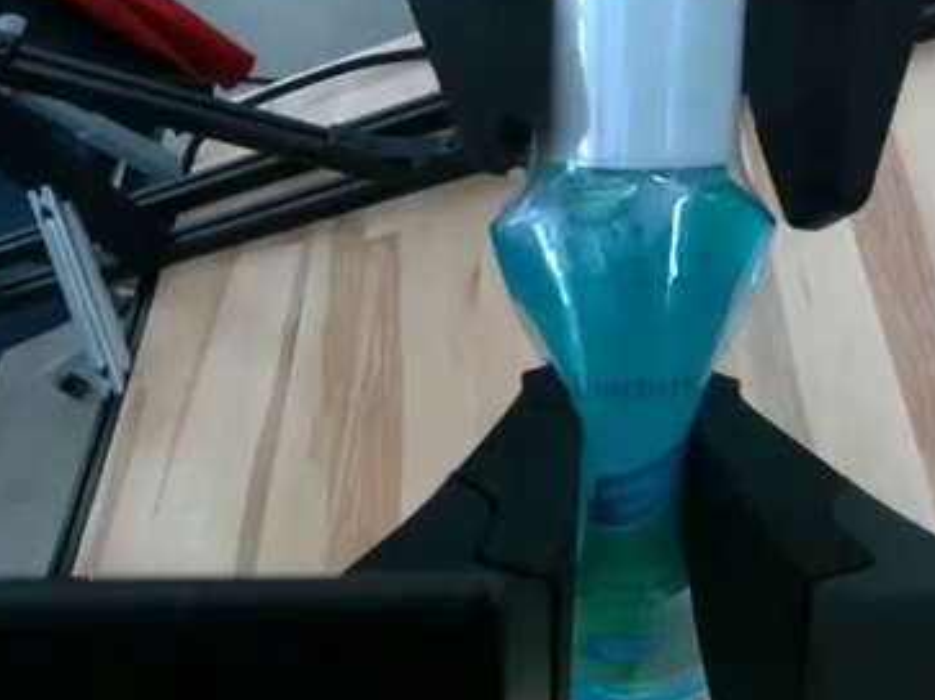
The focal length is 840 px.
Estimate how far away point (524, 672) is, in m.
0.05
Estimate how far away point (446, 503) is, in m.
0.07
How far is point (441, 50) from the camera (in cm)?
8.7
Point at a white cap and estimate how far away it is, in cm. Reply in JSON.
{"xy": [645, 21], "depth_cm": 8.2}
